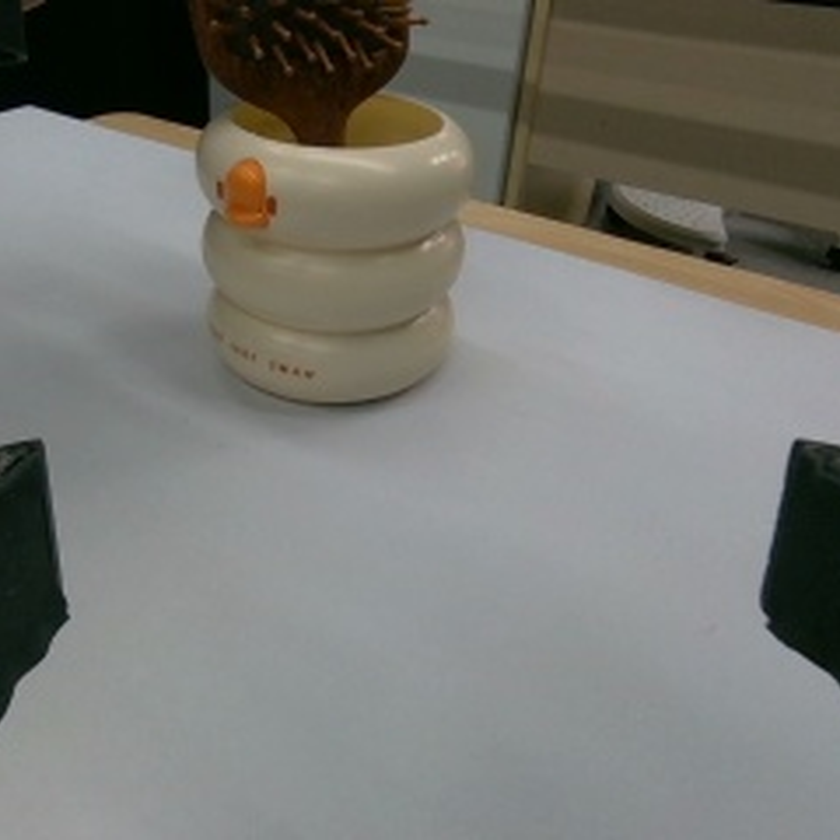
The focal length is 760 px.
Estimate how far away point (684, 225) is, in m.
1.811
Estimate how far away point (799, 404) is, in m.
0.314
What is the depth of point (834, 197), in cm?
122.8
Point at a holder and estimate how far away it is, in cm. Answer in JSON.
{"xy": [334, 246], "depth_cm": 25.8}
